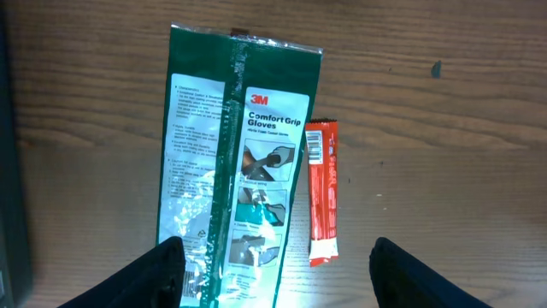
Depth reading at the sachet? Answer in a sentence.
Looking through the camera, the sachet is about 28.4cm away.
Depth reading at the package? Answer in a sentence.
Looking through the camera, the package is about 26.5cm away.
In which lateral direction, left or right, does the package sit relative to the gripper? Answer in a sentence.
In this image, the package sits on the gripper's left.
